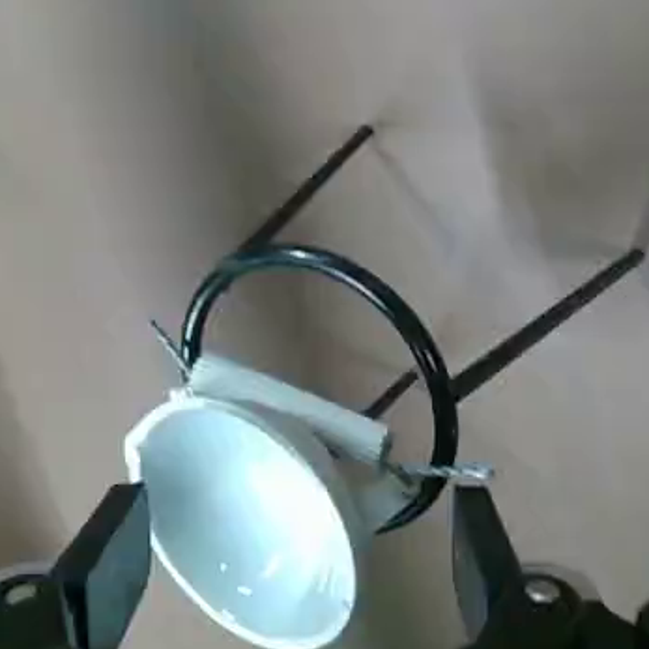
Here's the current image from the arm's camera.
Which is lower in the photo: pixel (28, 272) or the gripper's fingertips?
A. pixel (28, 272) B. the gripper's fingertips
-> B
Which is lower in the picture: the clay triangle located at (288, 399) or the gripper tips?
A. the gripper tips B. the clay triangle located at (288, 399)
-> A
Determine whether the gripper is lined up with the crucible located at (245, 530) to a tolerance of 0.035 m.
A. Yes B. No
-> A
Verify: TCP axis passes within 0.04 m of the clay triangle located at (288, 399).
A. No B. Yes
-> B
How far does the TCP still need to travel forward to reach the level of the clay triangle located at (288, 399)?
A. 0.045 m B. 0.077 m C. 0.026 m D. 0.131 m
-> C
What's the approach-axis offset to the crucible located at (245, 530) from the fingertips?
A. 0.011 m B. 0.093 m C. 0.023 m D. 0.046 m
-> C
